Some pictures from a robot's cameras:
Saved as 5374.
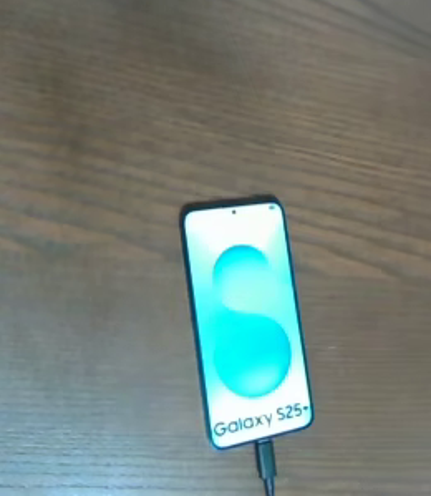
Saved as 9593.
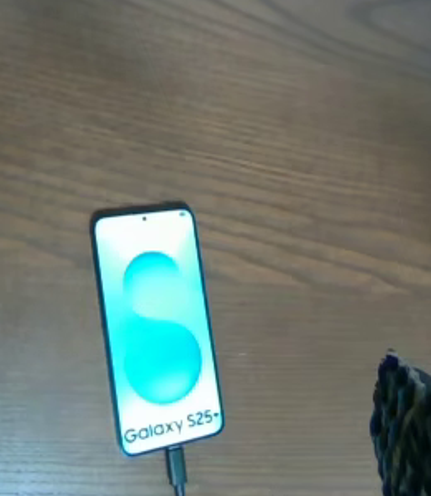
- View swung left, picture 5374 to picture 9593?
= no
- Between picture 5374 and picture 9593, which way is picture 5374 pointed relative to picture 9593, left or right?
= left
